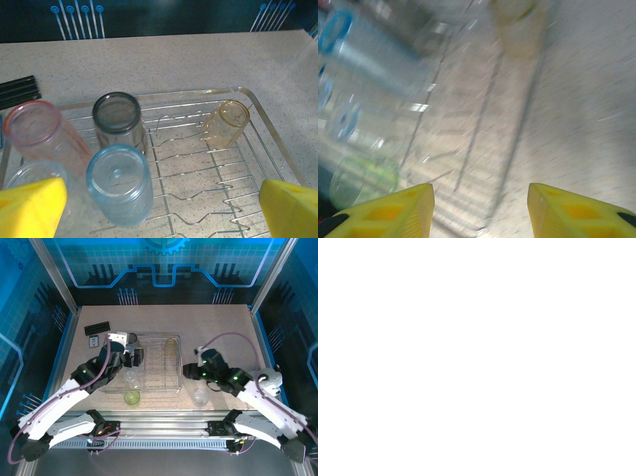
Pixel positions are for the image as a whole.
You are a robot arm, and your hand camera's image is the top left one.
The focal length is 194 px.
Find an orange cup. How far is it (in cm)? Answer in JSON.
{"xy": [227, 124], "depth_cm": 32.1}
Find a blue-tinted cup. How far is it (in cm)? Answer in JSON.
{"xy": [119, 186], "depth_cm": 19.4}
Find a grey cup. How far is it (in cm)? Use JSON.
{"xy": [118, 116], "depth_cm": 23.5}
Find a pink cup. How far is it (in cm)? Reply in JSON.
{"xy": [37, 131], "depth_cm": 21.6}
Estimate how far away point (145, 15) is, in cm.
54.9
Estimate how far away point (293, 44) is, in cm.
65.9
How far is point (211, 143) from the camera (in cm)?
38.7
